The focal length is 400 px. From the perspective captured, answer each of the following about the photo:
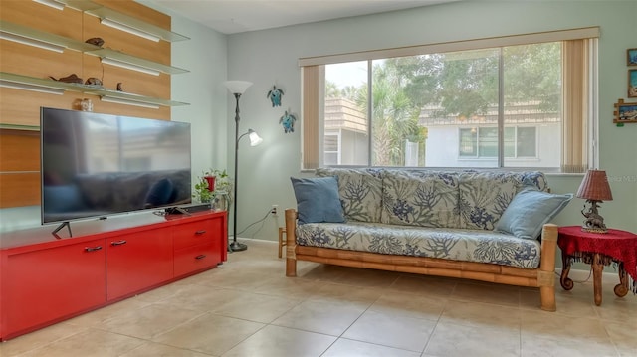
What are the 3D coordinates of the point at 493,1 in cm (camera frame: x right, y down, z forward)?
(161, -163, 371)

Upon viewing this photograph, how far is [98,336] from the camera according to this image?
7.52 ft

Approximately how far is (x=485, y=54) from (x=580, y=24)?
2.53ft

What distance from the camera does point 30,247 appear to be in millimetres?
2297

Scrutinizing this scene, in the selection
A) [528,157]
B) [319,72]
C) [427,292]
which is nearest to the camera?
[427,292]

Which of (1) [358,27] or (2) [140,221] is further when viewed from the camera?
(1) [358,27]

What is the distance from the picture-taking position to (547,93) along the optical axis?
12.0 ft

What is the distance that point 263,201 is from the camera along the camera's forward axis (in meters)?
4.77

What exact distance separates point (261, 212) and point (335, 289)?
1.90 metres

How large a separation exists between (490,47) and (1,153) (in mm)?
4001

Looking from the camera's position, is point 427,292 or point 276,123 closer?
point 427,292

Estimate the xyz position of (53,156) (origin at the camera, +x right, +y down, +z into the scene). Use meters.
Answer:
(-1.67, -0.14, 2.53)

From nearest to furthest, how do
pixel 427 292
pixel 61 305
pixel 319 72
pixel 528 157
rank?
pixel 61 305 → pixel 427 292 → pixel 528 157 → pixel 319 72

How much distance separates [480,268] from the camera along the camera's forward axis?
2.84 meters

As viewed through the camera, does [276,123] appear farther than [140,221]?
Yes

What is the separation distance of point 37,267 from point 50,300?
0.74ft

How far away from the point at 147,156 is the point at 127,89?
0.80 m

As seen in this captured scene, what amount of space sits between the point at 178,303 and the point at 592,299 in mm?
2937

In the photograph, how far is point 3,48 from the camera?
271 cm

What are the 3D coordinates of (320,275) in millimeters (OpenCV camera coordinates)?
(22, 852, 3518)

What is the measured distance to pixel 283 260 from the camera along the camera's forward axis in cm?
402

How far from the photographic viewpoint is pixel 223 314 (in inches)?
103

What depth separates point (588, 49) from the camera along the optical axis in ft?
11.2
